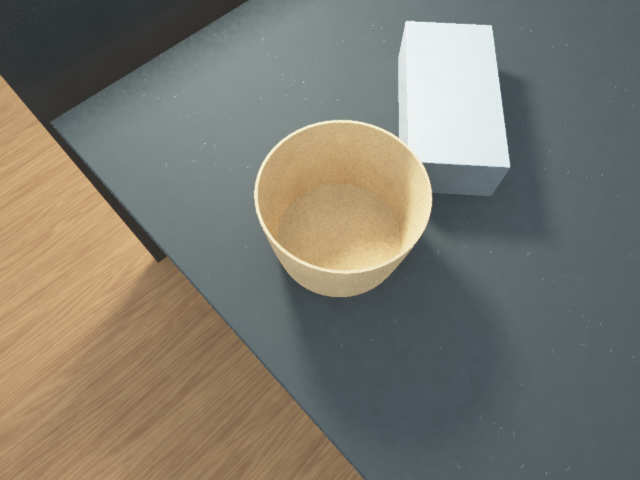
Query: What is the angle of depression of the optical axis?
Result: 65°
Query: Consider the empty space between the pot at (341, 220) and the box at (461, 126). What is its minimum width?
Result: 0.019 m
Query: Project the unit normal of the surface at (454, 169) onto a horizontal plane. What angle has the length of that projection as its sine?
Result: 89°
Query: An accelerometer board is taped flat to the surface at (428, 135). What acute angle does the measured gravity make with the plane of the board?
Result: 90°
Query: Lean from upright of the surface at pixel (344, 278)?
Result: 4°
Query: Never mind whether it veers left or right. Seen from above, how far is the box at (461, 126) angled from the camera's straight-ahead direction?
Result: 3°
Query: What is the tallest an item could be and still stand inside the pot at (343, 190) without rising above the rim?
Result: 0.118 m
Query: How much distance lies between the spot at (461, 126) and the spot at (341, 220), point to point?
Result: 0.204 m
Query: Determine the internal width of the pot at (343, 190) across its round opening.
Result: 0.193 m
